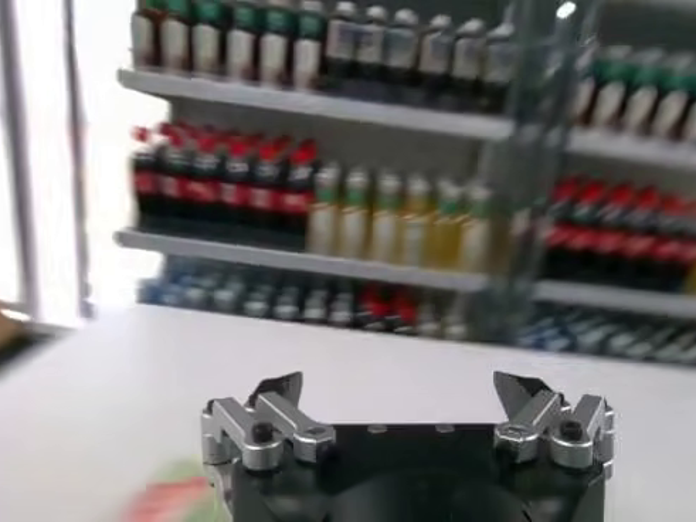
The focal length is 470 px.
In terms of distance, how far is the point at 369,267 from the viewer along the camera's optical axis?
43.39 inches

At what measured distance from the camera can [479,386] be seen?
1.643 feet

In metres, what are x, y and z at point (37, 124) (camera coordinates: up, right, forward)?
(0.482, -1.095, 1.709)

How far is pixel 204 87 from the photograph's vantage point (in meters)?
1.04

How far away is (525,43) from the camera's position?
102.3cm

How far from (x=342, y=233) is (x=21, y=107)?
134.2 cm

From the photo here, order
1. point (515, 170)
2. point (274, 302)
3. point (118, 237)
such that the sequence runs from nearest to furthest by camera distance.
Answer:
point (515, 170) → point (118, 237) → point (274, 302)

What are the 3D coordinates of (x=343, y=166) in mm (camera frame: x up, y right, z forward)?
(265, -10, 1331)

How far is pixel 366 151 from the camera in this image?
4.502ft

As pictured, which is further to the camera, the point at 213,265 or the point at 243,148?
the point at 213,265

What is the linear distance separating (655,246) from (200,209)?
3.587 feet

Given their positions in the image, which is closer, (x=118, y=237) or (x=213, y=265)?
(x=118, y=237)

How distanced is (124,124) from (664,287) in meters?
1.72

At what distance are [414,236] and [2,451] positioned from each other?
0.88 meters

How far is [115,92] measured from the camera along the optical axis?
1.60 meters

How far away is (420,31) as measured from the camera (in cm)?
103.1

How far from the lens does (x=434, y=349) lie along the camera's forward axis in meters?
0.57

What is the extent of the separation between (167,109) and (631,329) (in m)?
1.47

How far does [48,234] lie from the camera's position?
5.974 feet

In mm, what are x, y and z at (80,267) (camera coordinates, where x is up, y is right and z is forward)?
(-14, -589, 1058)

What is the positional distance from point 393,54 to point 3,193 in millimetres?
1558

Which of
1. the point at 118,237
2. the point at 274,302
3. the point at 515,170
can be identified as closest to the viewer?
the point at 515,170

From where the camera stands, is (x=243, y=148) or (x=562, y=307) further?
(x=562, y=307)
